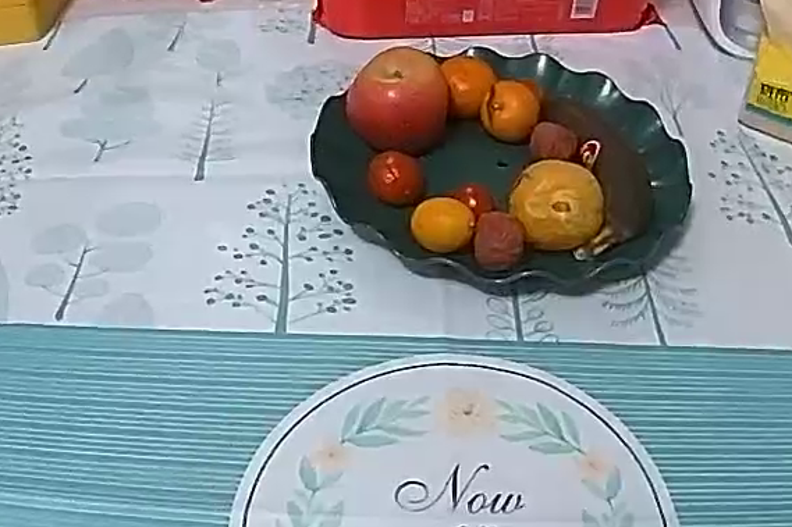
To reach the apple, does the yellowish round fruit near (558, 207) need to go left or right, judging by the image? Left
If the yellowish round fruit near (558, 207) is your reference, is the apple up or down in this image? Up
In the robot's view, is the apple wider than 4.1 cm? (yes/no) Yes
